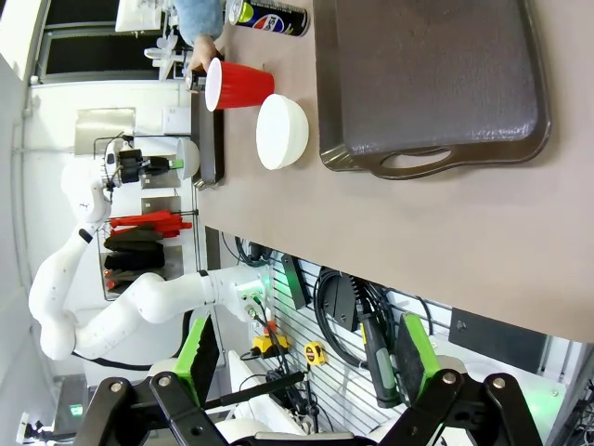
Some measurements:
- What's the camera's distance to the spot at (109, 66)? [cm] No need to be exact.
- Looks like 333 centimeters.
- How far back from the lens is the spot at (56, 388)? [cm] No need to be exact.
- Estimated at 298 centimeters.
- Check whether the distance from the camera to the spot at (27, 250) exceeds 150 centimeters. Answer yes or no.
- Yes.
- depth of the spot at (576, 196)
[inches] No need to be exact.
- I'd estimate 7 inches.
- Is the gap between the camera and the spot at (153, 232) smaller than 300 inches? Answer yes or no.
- Yes.
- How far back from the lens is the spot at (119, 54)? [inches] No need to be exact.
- Depth: 132 inches.
